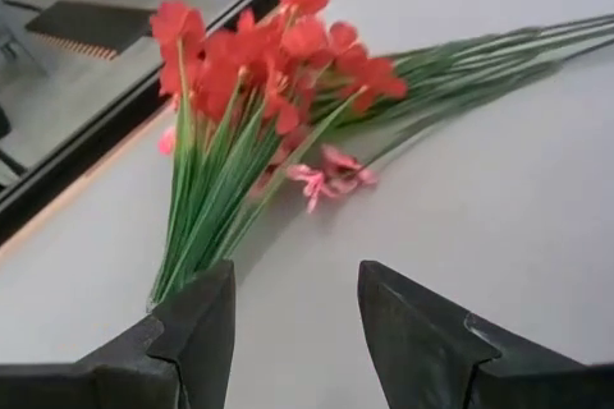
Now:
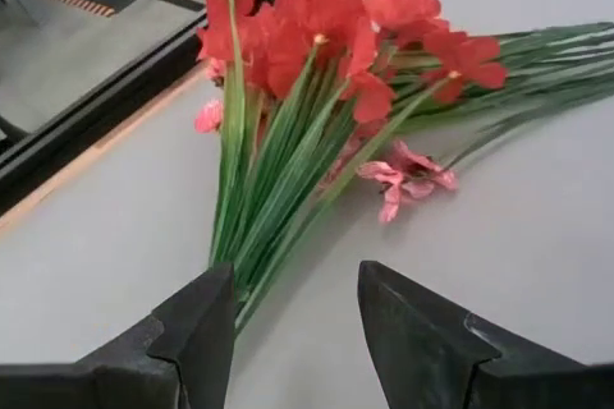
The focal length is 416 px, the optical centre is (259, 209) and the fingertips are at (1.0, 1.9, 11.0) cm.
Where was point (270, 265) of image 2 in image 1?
[213, 259]
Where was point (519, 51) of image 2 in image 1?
[425, 64]
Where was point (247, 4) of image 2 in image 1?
[195, 46]
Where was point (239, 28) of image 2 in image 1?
[187, 66]
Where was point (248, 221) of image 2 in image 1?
[193, 222]
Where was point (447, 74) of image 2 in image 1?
[358, 89]
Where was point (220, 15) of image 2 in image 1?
[172, 57]
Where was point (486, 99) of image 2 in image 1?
[401, 105]
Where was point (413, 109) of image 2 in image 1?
[333, 119]
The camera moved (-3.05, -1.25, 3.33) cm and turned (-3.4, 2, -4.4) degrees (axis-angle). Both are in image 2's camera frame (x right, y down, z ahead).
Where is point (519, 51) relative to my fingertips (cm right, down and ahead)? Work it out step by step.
Match in image 1: (425, 64)
Lens distortion: small
With the camera's turn undone = (425, 64) rotated by (3.4, -2, 4.4) degrees = (423, 51)
Parallax in x = 423 − 519 = -96 px
Pixels from centre = 423 − 259 = 164 px
Depth = (focal length × move right − pixels from centre × move ahead) ÷ parallax = (416 × (-3.05) − 164 × 3.33) ÷ (-96) = (-1268.8 − 546.12) ÷ (-96) = -1814.92 ÷ (-96) = 18.9 cm
Right of the camera ≈ 12.0 cm
Down from the camera ≈ -7.3 cm
Offset = (right, down, depth) − fingertips = (12.0, -7.3, 18.9) − (1.0, 1.9, 11.0) = (11.0, -9.2, 7.9) cm
Would the fingertips close on that exact spot? no
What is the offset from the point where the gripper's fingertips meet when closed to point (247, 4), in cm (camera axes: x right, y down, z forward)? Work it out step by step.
Match in image 1: (195, 46)
Lens distortion: small
With the camera's turn undone = (195, 46) rotated by (3.4, -2, 4.4) degrees = (192, 11)
Parallax in x = 192 − 247 = -55 px
Pixels from centre = 192 − 259 = -67 px
Depth = (focal length × move right − pixels from centre × move ahead) ÷ parallax = (416 × (-3.05) − (-67) × 3.33) ÷ (-55) = (-1268.8 − (-223.11)) ÷ (-55) = -1045.69 ÷ (-55) = 19.0 cm
Right of the camera = (x − centre x) × depth ÷ focal length = (247 − 259) × 19.0 ÷ 416 = -0.5 cm
Down from the camera = (y − centre y) × depth ÷ focal length = (4 − 209) × 19.0 ÷ 416 = -9.4 cm
Offset = (right, down, depth) − fingertips = (-0.5, -9.4, 19.0) − (1.0, 1.9, 11.0) = (-1.5, -11.3, 8.0) cm
Would the fingertips close on that exact spot? no
